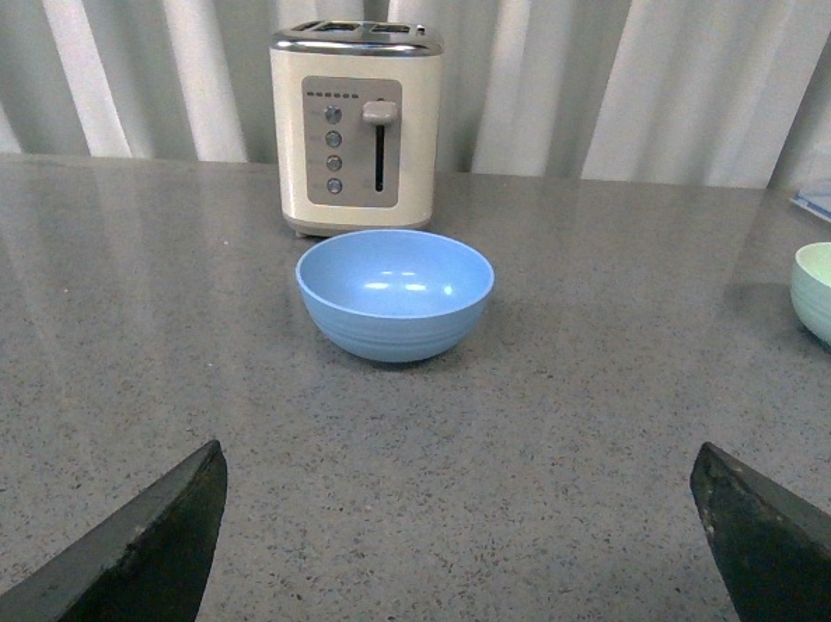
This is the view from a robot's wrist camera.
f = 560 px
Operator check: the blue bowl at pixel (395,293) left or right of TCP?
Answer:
left
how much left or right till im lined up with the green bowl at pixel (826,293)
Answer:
289 millimeters right
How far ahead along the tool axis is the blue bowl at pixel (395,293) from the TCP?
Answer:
about 327 millimeters
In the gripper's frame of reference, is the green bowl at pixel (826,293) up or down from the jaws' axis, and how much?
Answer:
93 millimeters down
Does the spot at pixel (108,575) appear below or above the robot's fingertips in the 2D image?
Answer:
below
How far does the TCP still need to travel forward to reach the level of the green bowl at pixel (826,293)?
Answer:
about 276 millimeters
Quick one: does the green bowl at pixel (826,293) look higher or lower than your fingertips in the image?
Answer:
higher
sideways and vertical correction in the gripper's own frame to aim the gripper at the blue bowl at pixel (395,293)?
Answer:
13 millimeters left / 117 millimeters down
